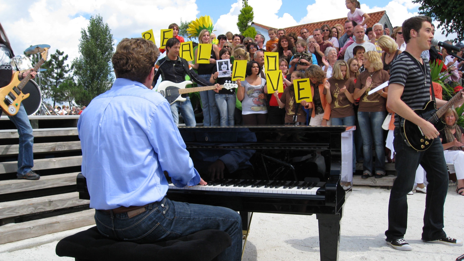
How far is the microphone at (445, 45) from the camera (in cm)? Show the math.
Edge pixels: (431, 40), (459, 51)
Physical span parallel to the image plane ~ 26.5 cm
Span in the image = sqrt((459 - 431)**2 + (51 - 40)**2) = 30 px
Focal length ~ 340 px
Distance from the camera = focal length * physical span / span in the image = 340 * 26.5 / 30 = 300.3 cm
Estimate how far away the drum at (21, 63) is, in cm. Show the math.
Edge pixels: (11, 62), (31, 62)
Physical span parallel to the image plane ~ 33.2 cm
Span in the image = 31 - 11 = 20 px
Distance from the camera = focal length * physical span / span in the image = 340 * 33.2 / 20 = 564.4 cm
